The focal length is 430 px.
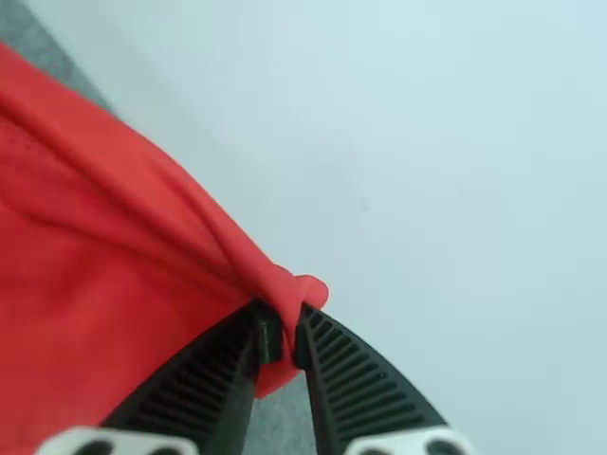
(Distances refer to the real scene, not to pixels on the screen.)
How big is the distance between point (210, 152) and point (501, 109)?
189 mm

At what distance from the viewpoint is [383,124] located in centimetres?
26.6

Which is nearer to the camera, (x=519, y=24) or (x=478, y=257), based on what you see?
(x=519, y=24)

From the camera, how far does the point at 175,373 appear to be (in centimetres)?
9.1

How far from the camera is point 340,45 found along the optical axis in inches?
9.88

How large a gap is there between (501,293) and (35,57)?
346 millimetres

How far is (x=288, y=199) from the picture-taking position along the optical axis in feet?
0.97

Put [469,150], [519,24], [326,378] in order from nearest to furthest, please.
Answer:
[326,378] < [519,24] < [469,150]

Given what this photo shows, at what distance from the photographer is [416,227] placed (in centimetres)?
28.4

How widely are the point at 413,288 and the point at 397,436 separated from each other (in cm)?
22.7

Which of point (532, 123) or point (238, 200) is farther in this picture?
point (238, 200)

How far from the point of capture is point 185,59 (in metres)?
0.28

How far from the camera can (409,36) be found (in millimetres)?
238

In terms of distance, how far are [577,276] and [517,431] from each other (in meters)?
0.13

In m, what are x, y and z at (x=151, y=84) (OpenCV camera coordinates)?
(-0.113, -0.101, 0.301)

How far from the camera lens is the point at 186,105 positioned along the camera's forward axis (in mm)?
299

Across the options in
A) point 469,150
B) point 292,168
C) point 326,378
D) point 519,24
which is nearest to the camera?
point 326,378

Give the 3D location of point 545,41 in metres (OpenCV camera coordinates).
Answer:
(0.122, -0.098, 0.224)

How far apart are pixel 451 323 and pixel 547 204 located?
10.1cm

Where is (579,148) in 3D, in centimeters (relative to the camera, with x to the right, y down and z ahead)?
(14.9, -4.4, 23.9)

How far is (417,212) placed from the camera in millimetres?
282

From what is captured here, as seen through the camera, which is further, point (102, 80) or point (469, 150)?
point (102, 80)
